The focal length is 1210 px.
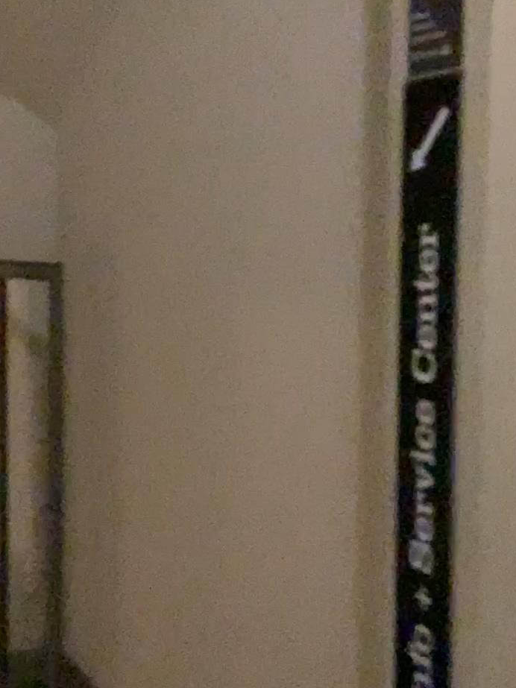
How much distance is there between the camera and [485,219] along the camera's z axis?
8.01ft

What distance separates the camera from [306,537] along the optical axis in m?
3.90

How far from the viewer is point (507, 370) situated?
249cm

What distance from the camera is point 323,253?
147 inches

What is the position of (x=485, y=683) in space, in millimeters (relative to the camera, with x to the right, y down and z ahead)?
(481, 718, 2559)

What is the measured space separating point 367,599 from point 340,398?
23.7 inches

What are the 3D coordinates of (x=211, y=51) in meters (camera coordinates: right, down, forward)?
(-0.17, -1.08, 4.45)

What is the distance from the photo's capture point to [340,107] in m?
3.63

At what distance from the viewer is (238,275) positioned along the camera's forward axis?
4.28m

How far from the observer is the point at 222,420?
445 cm

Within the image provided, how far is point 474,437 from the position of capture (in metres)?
2.48

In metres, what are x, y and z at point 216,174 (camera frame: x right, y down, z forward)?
(-0.15, -0.62, 4.44)

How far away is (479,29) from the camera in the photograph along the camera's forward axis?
241cm
